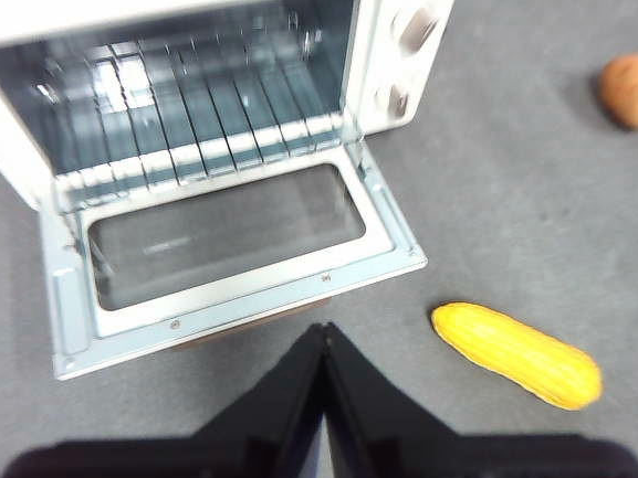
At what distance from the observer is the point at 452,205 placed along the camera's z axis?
497mm

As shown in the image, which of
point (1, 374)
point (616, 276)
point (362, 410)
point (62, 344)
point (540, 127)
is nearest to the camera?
point (362, 410)

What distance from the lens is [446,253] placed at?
1.550 feet

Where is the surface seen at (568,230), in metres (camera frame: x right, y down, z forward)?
(0.244, -0.009, 0.491)

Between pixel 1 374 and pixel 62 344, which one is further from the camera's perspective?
pixel 1 374

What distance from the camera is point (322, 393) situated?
112 millimetres

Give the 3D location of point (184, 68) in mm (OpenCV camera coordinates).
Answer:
(-129, -164, 484)

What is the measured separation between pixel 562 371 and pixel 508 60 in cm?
37.9

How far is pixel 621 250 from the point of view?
1.586ft

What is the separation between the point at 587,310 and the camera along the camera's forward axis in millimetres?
452

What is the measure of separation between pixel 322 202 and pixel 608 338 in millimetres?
284

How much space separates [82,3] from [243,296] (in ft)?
0.728

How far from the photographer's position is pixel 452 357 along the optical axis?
426 mm

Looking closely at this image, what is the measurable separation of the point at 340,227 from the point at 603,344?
0.830 feet

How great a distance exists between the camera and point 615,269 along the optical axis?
473 millimetres

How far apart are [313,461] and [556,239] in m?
0.448

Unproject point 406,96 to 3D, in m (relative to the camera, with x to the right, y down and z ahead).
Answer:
(0.078, -0.127, 0.446)

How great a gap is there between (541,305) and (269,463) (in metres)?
0.438

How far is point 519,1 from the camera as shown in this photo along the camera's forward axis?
641mm

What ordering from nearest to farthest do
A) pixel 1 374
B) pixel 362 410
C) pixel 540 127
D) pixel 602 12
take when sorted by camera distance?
pixel 362 410 → pixel 1 374 → pixel 540 127 → pixel 602 12

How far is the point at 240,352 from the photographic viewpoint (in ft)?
1.375

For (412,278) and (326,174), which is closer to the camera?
(412,278)

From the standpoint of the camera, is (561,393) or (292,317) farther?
(292,317)
